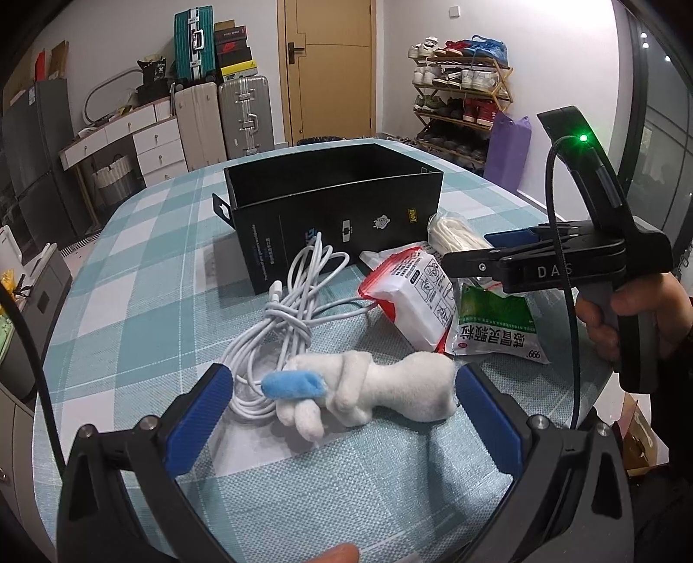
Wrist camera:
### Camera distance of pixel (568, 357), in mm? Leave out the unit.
146

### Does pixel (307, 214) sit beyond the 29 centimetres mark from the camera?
No.

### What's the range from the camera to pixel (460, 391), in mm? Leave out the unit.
105

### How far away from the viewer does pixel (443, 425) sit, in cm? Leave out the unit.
12.6

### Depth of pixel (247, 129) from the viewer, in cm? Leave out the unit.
149.4

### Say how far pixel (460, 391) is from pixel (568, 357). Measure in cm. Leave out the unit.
12.9

